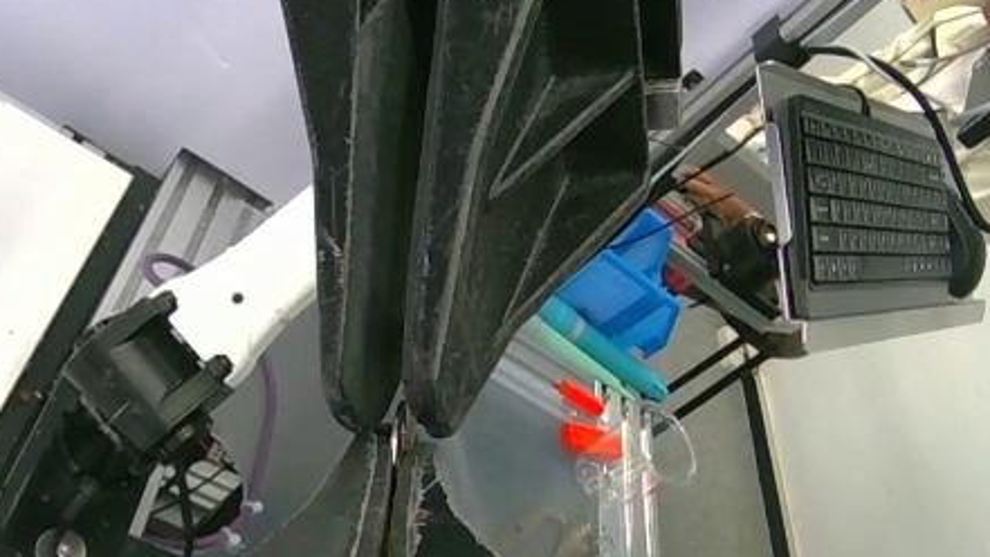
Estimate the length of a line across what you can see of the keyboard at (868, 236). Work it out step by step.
Actual span ≈ 14.5 cm
Endpoints: (858, 114), (875, 311)
Span in pixels = √((875 - 858)² + (311 - 114)²) = 198 px
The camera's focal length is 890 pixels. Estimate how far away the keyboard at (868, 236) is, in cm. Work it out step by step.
Depth = focal length · actual span / span in pixels = 890 · 14.5 / 198 = 65.2 cm
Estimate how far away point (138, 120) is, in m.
0.751
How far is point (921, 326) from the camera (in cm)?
74.3
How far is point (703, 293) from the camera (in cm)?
136.4
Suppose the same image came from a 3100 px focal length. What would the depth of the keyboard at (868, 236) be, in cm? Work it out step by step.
Depth = focal length · actual span / span in pixels = 3100 · 14.5 / 198 = 227.0 cm
